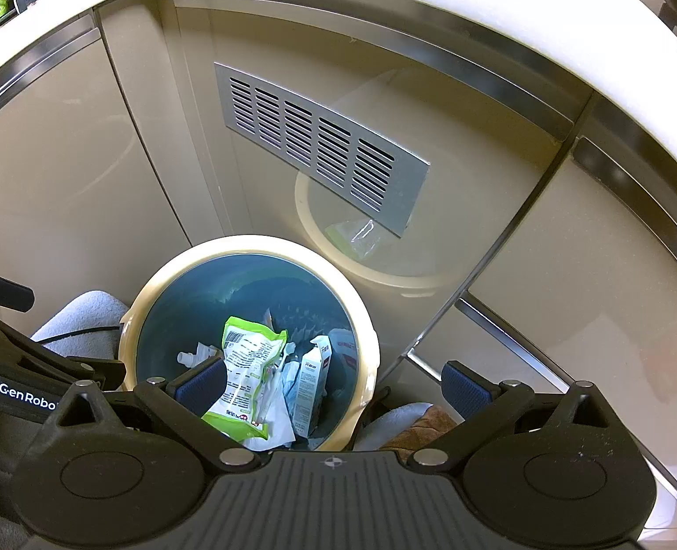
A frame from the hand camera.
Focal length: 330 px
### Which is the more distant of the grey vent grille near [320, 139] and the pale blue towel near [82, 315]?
That's the pale blue towel.

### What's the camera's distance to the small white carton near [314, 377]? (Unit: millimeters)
About 437 mm.

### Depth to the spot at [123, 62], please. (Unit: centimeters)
Roughly 24.3 cm from the viewpoint.

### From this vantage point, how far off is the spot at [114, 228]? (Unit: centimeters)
Estimated at 38.0 cm.

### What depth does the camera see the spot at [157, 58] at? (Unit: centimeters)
About 27.6 cm.

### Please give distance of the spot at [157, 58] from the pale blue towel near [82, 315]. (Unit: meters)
My estimate is 0.322 m.

